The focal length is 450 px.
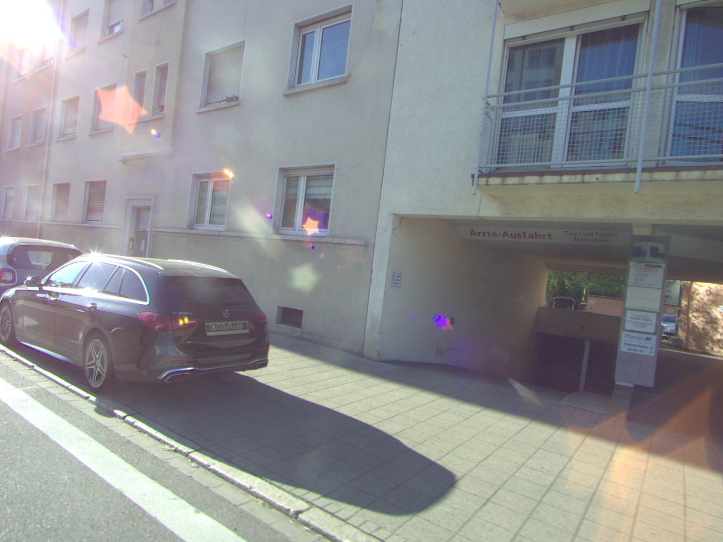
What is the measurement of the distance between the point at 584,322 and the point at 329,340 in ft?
36.7

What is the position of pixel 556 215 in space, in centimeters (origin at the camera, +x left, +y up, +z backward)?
(-284, 77, -656)

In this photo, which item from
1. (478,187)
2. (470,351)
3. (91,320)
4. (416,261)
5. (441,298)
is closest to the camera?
(91,320)

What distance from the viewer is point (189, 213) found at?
1187cm

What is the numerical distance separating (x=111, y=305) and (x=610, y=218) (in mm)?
6394

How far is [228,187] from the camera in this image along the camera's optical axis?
36.1 ft

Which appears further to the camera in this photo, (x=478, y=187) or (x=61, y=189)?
(x=61, y=189)

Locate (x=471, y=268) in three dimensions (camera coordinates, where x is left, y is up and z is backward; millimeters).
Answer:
(-2762, 64, -11217)

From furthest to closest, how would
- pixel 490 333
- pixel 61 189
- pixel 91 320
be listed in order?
pixel 61 189
pixel 490 333
pixel 91 320

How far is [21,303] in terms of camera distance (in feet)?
20.3

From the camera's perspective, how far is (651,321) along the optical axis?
7096 millimetres

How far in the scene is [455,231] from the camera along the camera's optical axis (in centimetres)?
1019

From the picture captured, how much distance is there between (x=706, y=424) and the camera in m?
5.93

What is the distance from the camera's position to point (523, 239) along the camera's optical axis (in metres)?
9.69

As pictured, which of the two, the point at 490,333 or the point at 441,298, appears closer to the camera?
the point at 441,298

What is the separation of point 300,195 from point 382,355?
386 centimetres

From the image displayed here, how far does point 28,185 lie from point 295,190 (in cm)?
1559

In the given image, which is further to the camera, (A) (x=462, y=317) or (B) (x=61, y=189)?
(B) (x=61, y=189)

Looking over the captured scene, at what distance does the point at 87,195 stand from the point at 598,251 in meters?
16.1

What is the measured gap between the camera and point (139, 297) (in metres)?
4.70

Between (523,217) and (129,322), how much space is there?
217 inches

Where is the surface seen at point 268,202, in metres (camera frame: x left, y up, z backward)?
(2.11, 1.48, -10.05)

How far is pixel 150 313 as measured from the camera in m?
4.49
